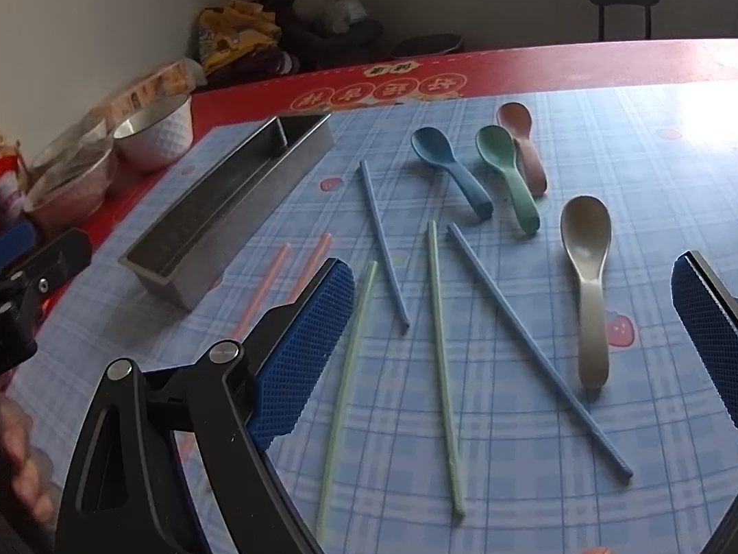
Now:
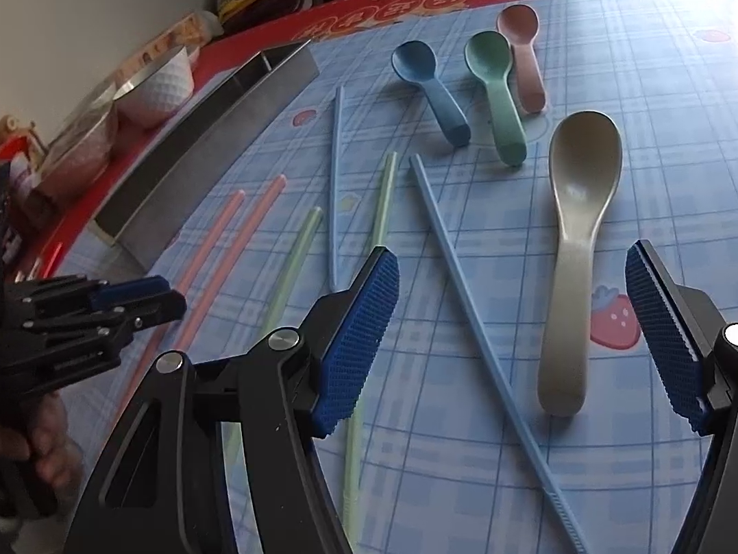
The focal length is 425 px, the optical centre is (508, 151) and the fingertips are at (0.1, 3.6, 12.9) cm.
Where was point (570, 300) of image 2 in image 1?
[593, 318]
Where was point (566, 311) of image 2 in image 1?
[592, 325]
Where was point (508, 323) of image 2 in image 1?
[547, 337]
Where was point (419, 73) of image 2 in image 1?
[438, 156]
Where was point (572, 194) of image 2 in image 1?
[580, 252]
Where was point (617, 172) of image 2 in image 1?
[609, 237]
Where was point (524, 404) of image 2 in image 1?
[569, 384]
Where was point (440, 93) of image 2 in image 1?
[465, 176]
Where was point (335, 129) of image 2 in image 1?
[369, 197]
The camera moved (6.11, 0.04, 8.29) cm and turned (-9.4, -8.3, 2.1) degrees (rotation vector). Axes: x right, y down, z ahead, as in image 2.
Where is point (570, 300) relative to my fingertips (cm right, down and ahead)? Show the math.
In image 1: (593, 318)
Lens distortion: too large to triangulate
Depth by eye ≈ 14.1 cm
Right of the camera ≈ 2.2 cm
Down from the camera ≈ 5.2 cm
From the fingertips = (right, down, depth) − fingertips = (2.2, 5.2, 14.1) − (0.1, 3.6, 12.9) = (2.1, 1.6, 1.2) cm
Would closing now pinch that exact spot? no
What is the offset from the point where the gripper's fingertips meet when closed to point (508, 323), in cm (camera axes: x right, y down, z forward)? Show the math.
In image 1: (547, 337)
Lens distortion: small
With the camera's turn undone = (547, 337) rotated by (9.4, 8.3, -2.1) degrees = (612, 260)
Shift in x = 612 − 508 = 104 px
Pixels from centre = 612 − 508 = 104 px
Depth = (focal length × move right − pixels from centre × move ahead) ÷ shift = (425 × 6.11 − 104 × 8.29) ÷ 104 = (2596.75 − 862.16) ÷ 104 = 1734.59 ÷ 104 = 16.7 cm
Right of the camera ≈ 0.0 cm
Down from the camera ≈ 7.2 cm
From the fingertips = (right, down, depth) − fingertips = (0.0, 7.2, 16.7) − (0.1, 3.6, 12.9) = (-0.1, 3.6, 3.8) cm
Would closing now pinch that exact spot? no
